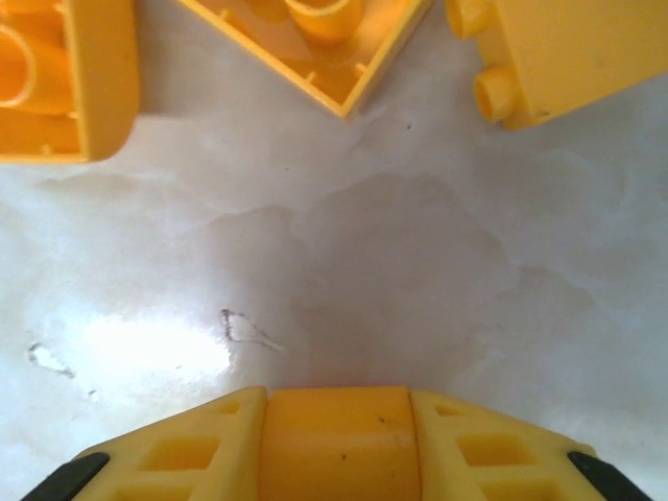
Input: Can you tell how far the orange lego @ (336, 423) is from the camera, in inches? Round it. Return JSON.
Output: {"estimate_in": 3}
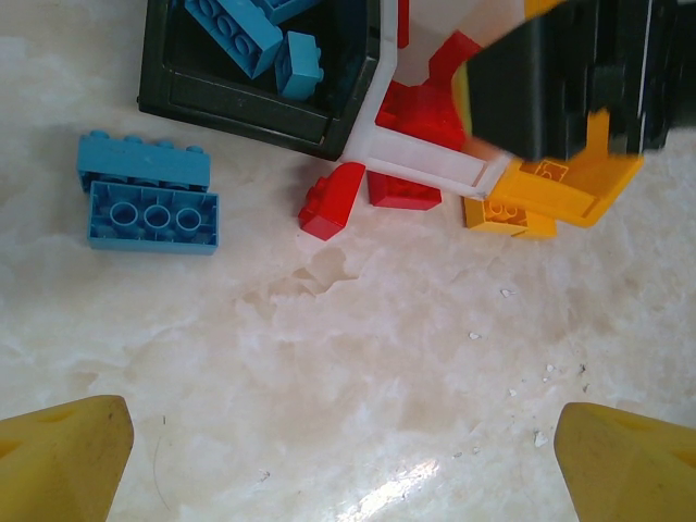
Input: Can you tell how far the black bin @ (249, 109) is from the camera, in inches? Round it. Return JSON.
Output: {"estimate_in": 10}
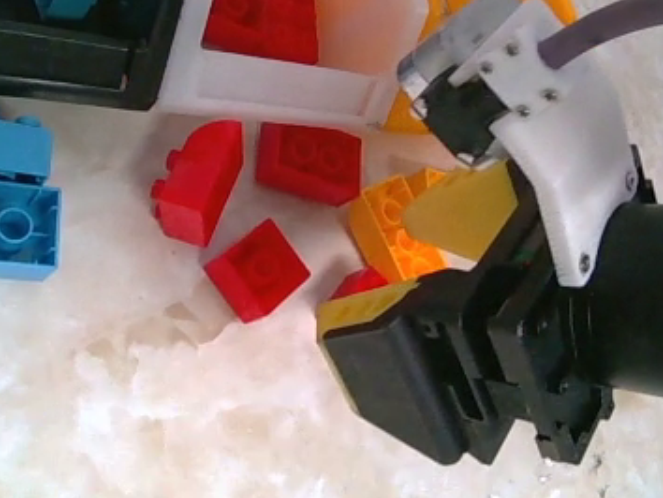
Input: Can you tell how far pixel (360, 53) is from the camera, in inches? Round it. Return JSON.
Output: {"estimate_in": 14}
